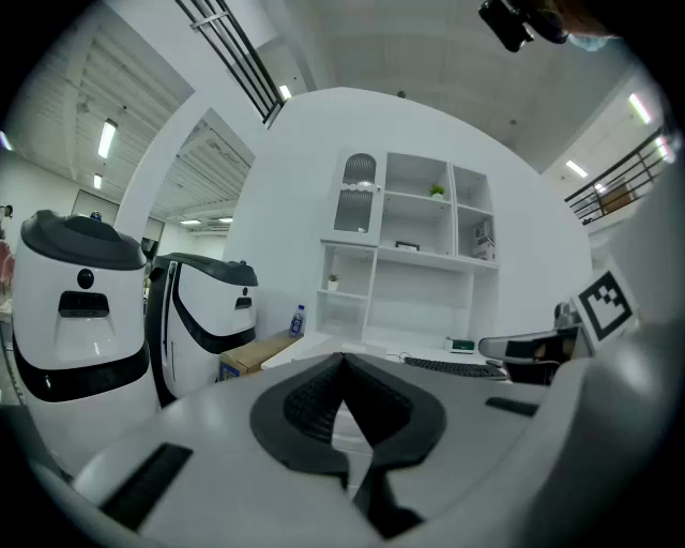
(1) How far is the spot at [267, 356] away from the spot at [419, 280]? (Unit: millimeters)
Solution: 968mm.
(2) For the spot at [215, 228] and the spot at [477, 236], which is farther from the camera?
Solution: The spot at [215, 228].
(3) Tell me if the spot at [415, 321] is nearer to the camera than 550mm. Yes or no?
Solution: No.
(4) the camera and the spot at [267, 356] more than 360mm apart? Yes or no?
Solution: Yes.
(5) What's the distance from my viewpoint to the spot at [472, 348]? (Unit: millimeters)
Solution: 761mm.
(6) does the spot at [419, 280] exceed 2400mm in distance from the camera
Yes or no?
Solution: No.
